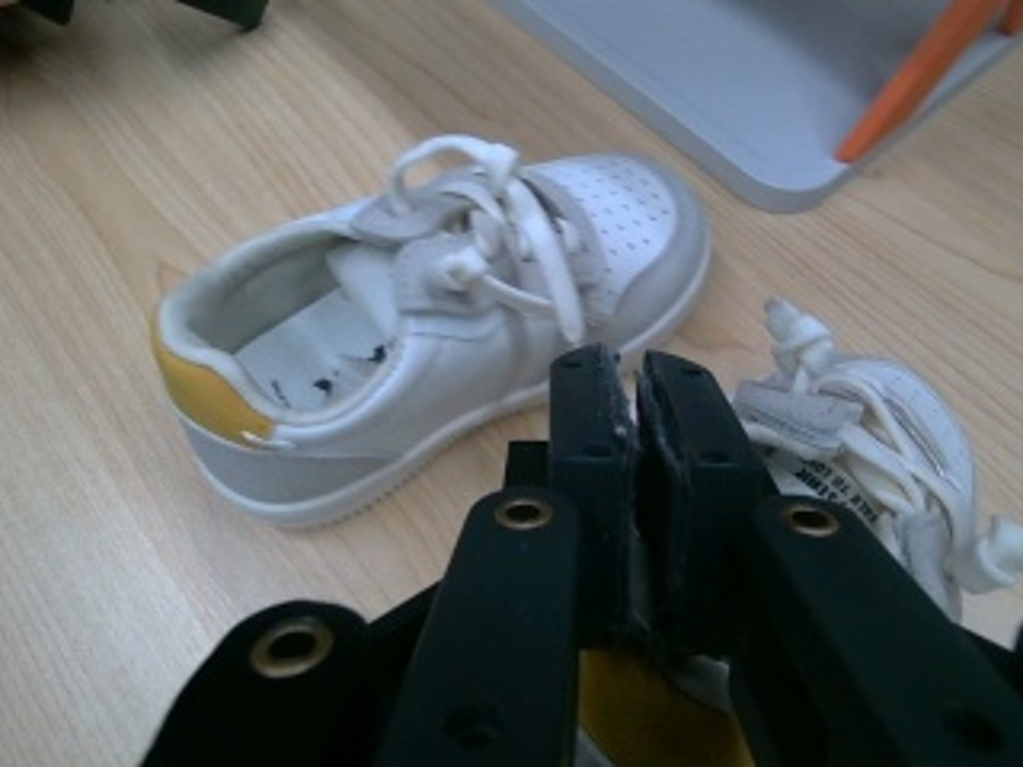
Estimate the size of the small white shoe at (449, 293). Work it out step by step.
Real size ~ 14.9 cm
Endpoints: (189, 436), (671, 173)
Size in pixels = sqrt((671 - 189)**2 + (436 - 173)**2) = 549 px
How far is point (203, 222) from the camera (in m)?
0.246
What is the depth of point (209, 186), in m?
0.253
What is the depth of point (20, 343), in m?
0.224
